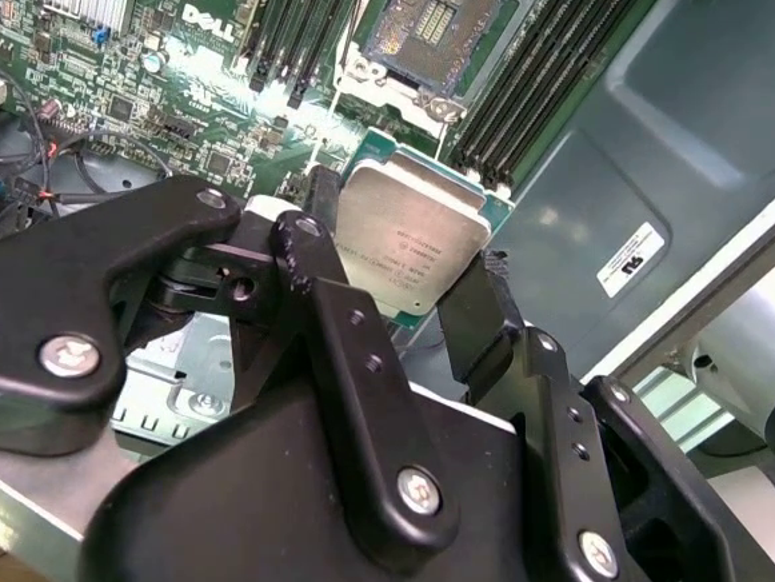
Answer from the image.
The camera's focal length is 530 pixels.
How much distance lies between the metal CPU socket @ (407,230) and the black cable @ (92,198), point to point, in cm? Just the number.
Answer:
22.4
